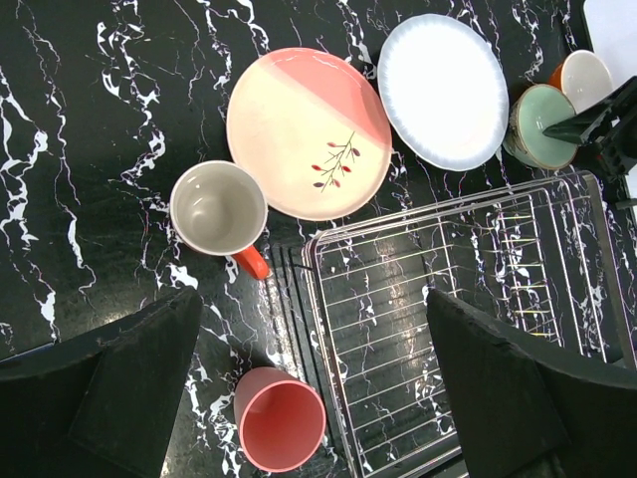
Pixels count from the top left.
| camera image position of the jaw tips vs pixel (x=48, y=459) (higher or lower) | higher |
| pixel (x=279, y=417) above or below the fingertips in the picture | below |
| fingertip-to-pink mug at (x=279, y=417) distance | 30.7 cm |
